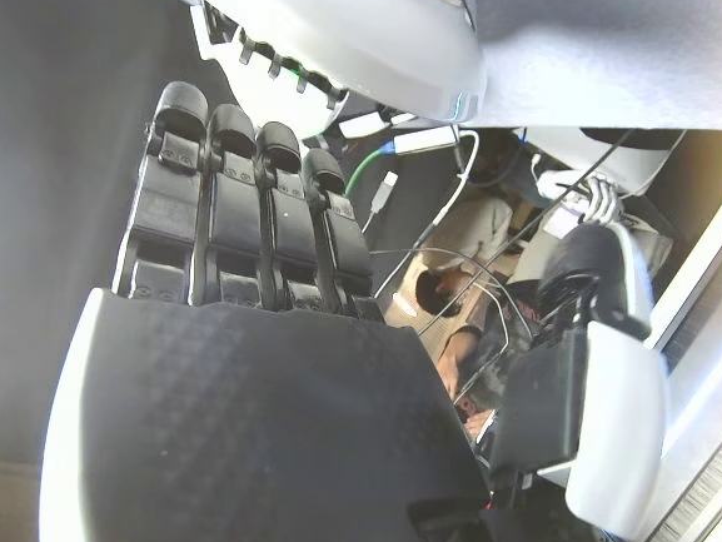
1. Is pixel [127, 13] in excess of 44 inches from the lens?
No.
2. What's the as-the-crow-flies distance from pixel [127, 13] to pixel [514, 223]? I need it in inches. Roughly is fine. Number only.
55
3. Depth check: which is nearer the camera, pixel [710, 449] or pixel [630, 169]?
pixel [710, 449]
